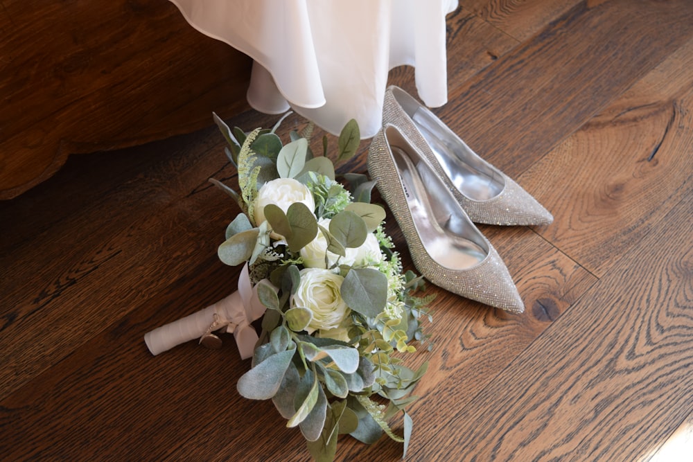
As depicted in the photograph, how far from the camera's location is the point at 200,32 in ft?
2.90

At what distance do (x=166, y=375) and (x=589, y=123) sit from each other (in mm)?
947

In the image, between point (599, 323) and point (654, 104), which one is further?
point (654, 104)

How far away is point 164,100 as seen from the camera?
926 millimetres

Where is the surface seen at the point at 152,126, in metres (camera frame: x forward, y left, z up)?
(0.94, 0.30, 0.16)

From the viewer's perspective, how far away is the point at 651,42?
1.37 metres

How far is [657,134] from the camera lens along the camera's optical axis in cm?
123

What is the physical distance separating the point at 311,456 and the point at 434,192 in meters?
0.48

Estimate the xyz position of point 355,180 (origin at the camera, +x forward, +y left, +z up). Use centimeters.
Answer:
(100, -1, 8)

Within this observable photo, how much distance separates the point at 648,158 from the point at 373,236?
71 centimetres

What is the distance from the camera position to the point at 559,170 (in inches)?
46.0

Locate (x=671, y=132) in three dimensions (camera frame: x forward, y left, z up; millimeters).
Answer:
(1239, -673, 204)

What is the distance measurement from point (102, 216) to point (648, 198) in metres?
1.00

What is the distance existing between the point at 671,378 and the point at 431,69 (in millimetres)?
622

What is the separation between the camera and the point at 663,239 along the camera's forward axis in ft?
3.60

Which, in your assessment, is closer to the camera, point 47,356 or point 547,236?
point 47,356

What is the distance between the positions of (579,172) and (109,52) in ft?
2.83

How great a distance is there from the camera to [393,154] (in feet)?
3.44

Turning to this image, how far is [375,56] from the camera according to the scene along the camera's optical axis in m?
0.87

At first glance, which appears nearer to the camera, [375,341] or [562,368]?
[375,341]

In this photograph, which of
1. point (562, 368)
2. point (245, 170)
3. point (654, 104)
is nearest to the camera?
point (245, 170)

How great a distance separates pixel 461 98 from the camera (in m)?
1.25

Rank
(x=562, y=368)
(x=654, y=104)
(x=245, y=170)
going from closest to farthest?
1. (x=245, y=170)
2. (x=562, y=368)
3. (x=654, y=104)
